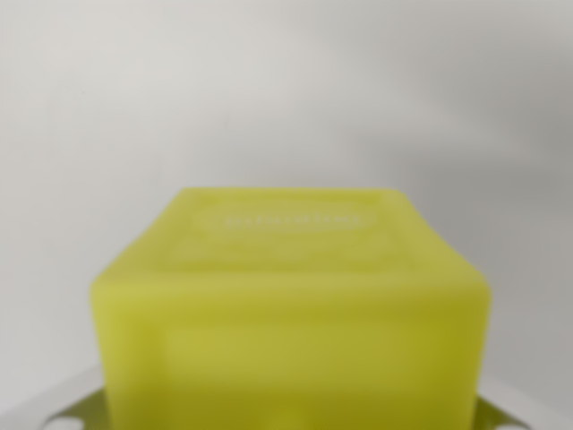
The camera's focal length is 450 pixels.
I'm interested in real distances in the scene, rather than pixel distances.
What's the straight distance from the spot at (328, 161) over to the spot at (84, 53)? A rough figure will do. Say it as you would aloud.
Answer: One hundred thirty-five millimetres.
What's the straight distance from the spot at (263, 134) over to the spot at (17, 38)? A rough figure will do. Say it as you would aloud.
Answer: One hundred thirty-two millimetres.
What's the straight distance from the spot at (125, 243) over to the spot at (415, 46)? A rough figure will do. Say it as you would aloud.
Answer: One hundred eighty-eight millimetres.
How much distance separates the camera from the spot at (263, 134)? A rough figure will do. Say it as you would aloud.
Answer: Two hundred forty millimetres.
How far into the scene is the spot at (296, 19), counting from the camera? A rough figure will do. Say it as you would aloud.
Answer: Two hundred twenty-four millimetres.
